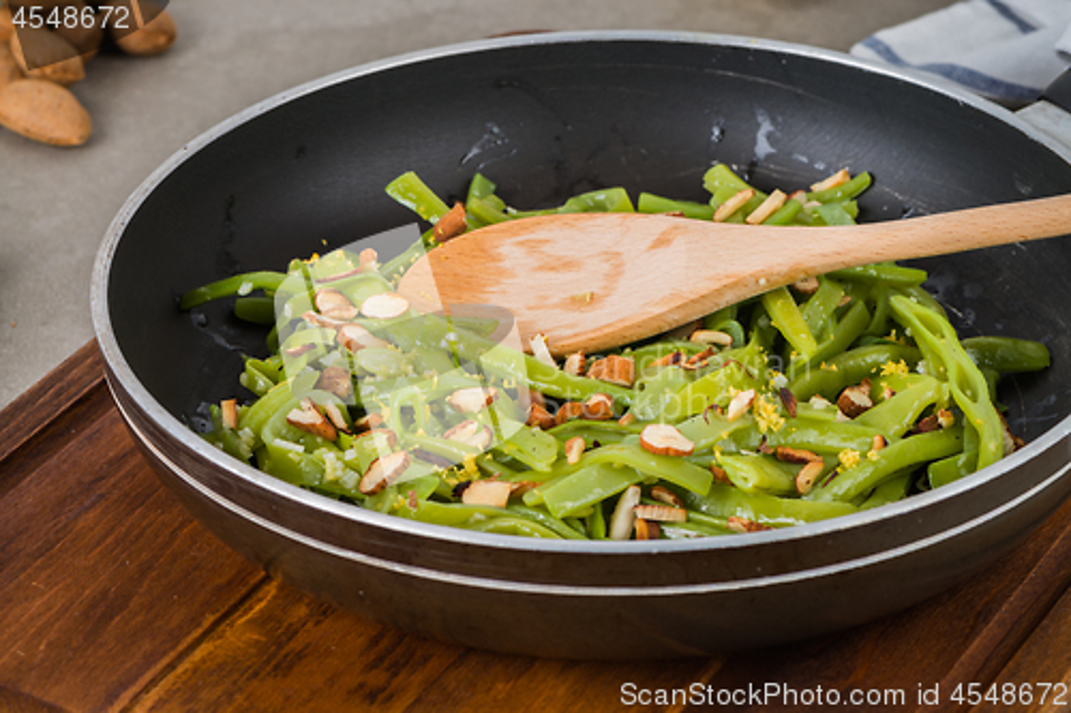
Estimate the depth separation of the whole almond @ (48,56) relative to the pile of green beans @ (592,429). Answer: ~8.4 in
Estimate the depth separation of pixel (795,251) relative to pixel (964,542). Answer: ~3.0 in
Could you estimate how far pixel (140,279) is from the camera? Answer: ~13.1 in
